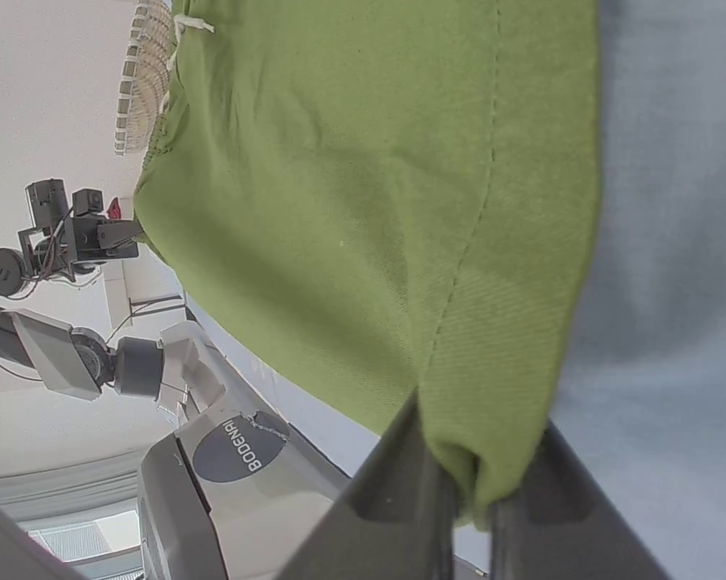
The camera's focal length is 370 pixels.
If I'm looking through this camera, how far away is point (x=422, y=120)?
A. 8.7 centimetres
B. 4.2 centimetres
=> A
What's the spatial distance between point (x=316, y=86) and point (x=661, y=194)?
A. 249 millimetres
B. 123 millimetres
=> B
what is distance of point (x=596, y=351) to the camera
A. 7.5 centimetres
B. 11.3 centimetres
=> A
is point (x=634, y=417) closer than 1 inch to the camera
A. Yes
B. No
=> B
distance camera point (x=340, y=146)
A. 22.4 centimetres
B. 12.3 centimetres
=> B
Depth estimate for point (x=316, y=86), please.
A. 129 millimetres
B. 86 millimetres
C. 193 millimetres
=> A
